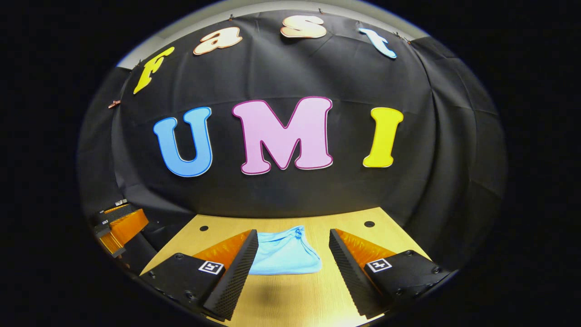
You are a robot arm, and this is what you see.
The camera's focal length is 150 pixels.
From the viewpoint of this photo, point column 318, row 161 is 55.9 centimetres away.
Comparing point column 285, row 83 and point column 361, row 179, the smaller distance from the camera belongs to point column 285, row 83.
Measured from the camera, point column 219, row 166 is 55.2 centimetres away.
